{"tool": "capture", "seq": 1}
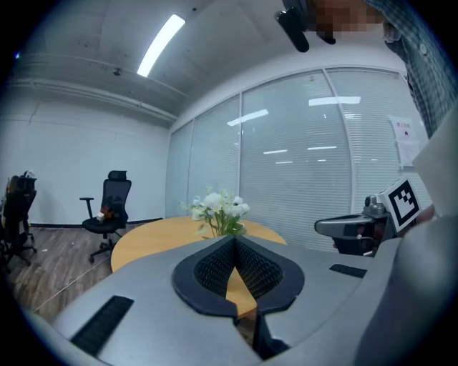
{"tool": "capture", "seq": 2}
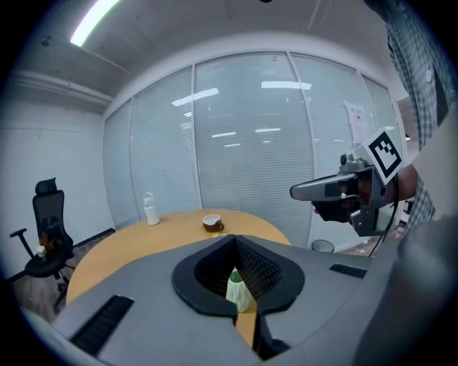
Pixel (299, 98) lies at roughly 75.7 centimetres from the camera.
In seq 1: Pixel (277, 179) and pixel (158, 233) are 103.8 centimetres apart.
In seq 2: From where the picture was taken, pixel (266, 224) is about 56.1 centimetres away.
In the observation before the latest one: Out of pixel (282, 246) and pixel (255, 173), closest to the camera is pixel (282, 246).
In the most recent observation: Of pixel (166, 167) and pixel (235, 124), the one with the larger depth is pixel (166, 167).
